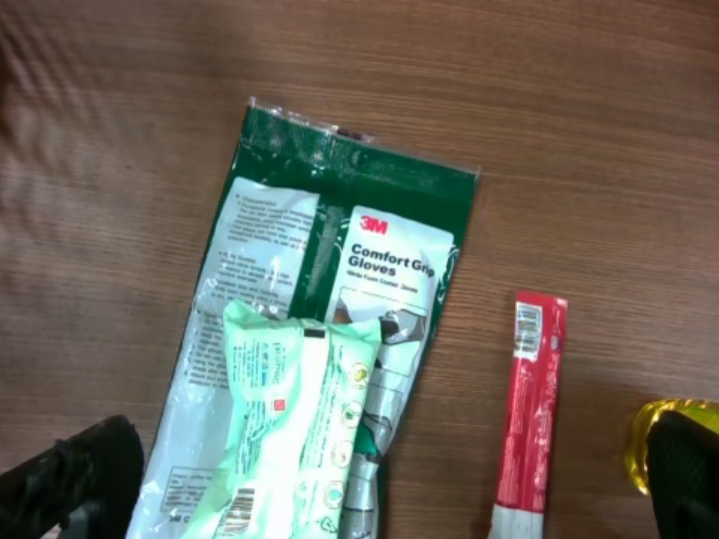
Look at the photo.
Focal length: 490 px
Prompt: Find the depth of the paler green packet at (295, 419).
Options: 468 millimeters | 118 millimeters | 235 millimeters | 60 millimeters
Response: 235 millimeters

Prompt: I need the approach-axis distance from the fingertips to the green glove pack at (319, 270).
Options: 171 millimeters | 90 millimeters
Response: 171 millimeters

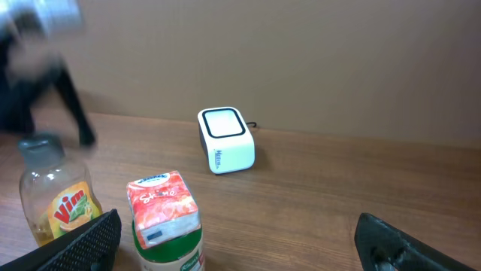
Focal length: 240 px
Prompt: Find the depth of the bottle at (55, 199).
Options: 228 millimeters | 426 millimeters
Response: 228 millimeters

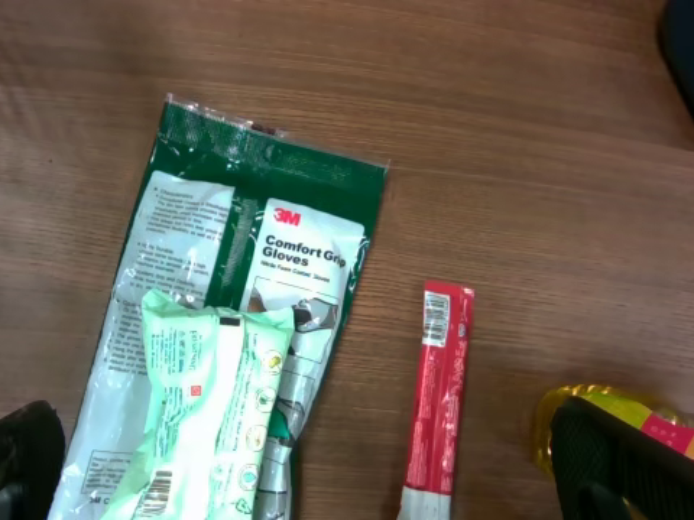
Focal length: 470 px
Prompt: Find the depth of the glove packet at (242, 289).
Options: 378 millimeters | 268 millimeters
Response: 268 millimeters

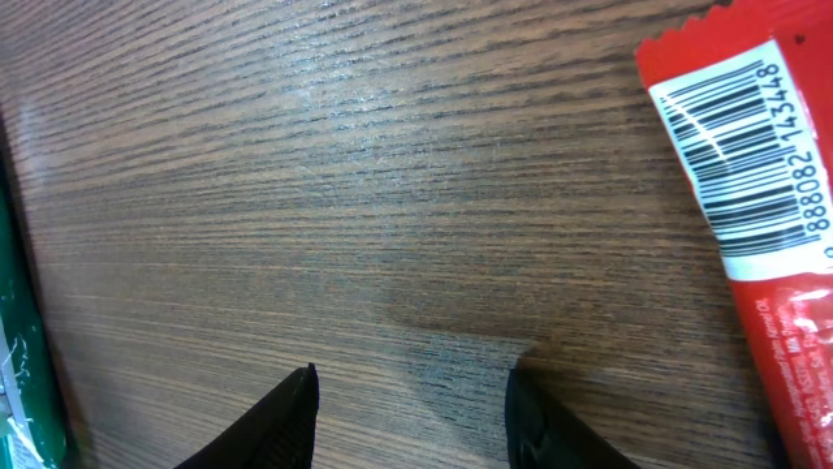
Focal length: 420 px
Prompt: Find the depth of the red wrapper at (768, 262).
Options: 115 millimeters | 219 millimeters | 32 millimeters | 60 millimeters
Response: 60 millimeters

